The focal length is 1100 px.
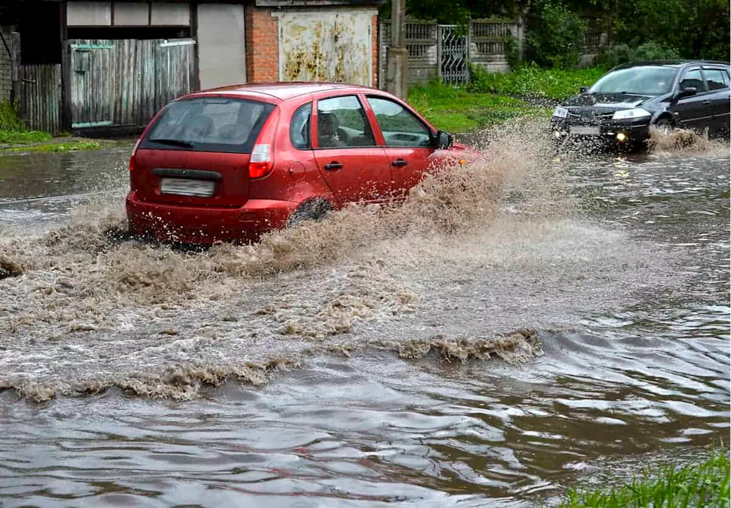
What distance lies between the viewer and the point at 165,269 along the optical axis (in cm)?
862

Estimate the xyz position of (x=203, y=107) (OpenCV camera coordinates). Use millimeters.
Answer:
(-1393, -1261, 9422)

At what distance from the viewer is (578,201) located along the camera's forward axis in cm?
1345

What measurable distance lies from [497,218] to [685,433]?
20.4 feet

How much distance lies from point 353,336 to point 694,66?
15.0 m

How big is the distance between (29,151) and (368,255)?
10.8 meters

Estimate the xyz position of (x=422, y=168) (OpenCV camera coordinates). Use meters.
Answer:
(0.55, -0.82, 10.59)

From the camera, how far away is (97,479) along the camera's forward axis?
15.8ft

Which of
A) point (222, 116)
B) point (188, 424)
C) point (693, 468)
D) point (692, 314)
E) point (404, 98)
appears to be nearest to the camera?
point (693, 468)

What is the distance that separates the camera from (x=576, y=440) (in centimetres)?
541

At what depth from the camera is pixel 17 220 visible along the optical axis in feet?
39.4

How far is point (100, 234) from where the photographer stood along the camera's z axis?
33.9 ft

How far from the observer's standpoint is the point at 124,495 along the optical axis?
4637 millimetres

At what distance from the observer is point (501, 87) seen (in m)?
30.9

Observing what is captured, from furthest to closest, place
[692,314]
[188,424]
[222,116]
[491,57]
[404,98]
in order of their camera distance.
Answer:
1. [491,57]
2. [404,98]
3. [222,116]
4. [692,314]
5. [188,424]

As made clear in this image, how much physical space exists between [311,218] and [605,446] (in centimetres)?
452

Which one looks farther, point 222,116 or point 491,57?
point 491,57

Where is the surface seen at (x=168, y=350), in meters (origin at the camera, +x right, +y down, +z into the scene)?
(-1.20, 0.59, 6.73)

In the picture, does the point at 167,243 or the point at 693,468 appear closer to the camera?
the point at 693,468

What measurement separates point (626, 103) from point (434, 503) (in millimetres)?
15174

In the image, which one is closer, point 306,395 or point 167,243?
point 306,395

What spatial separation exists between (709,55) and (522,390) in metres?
28.6

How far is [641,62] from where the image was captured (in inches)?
805
